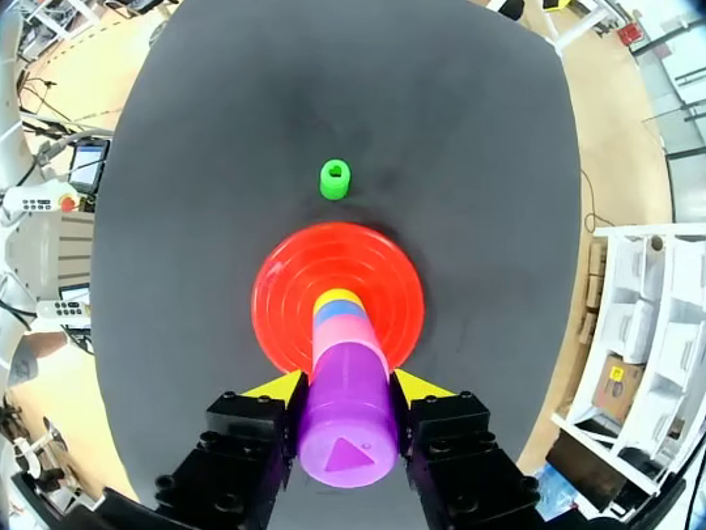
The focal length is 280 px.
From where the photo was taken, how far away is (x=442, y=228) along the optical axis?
0.934 feet

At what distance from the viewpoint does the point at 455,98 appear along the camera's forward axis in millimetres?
278

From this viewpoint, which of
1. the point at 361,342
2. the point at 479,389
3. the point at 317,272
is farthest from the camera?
the point at 479,389

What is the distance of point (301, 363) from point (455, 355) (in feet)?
0.571

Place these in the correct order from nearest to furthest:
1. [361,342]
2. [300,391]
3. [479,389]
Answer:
[300,391], [361,342], [479,389]

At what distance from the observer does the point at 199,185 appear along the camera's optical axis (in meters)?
0.264

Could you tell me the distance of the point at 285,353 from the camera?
0.839 ft

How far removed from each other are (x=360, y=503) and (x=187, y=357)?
0.322m

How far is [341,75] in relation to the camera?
268 millimetres

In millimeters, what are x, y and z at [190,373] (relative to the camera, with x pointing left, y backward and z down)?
(198, -274, 129)

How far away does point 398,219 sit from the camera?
0.281 meters

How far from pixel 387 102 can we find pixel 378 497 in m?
0.529

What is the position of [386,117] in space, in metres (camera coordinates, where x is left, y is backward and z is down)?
(-0.036, -0.274, -0.164)

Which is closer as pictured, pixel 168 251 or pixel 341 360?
pixel 341 360

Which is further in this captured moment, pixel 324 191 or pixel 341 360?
pixel 324 191

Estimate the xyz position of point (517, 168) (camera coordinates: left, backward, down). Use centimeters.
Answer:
(-20.4, -28.8, -12.3)

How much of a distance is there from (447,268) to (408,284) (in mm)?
57

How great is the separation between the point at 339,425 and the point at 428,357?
0.806 feet

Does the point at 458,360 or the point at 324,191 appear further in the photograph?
the point at 458,360

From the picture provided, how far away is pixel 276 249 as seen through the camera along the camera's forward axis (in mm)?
253

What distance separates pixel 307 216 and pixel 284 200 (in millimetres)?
30

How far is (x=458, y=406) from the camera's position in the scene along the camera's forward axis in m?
0.074

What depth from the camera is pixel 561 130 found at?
0.954 feet
